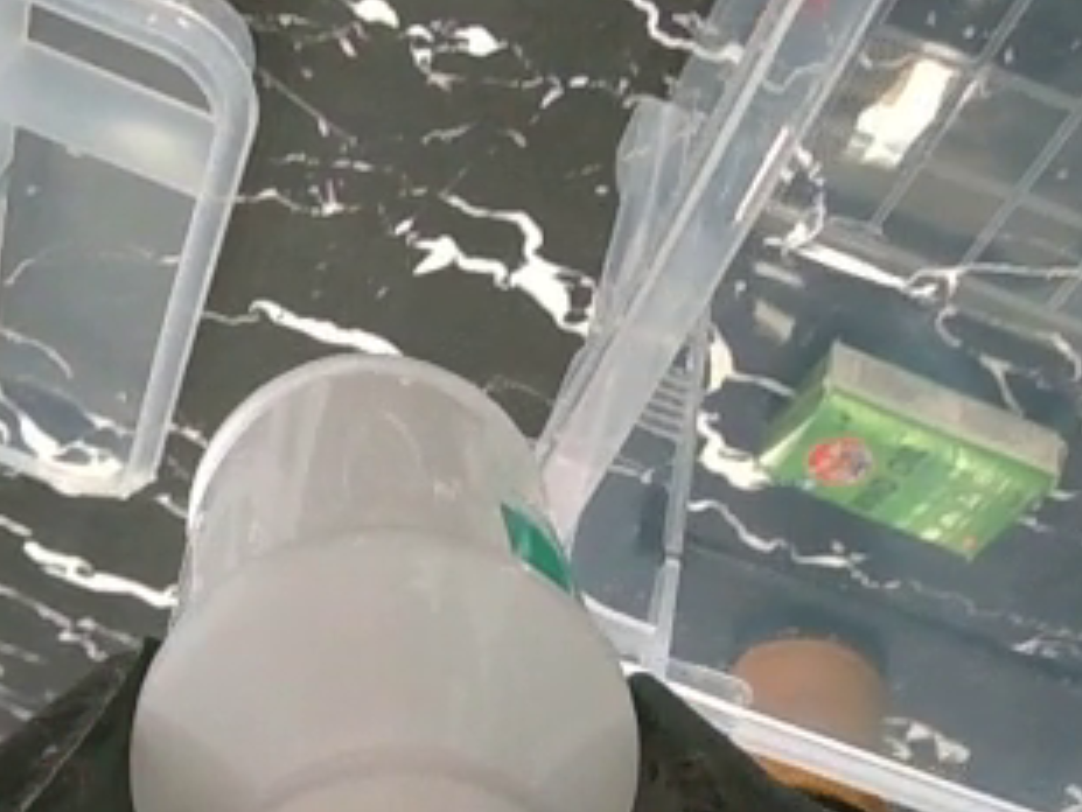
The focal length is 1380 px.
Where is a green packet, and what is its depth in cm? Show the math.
Position in the image: (905, 428)
Opposite edges: (792, 406), (1035, 506)
Span in pixels = √((1035 - 792)² + (506 - 406)²) = 263 px
True span ≈ 6.0 cm
Distance from the camera = focal length × true span / span in pixels = 1380 × 6.0 / 263 = 31.5 cm
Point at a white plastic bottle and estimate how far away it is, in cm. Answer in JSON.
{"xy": [379, 768], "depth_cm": 10.2}
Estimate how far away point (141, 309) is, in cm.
36.2
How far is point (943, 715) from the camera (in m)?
0.408
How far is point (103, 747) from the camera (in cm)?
11.1
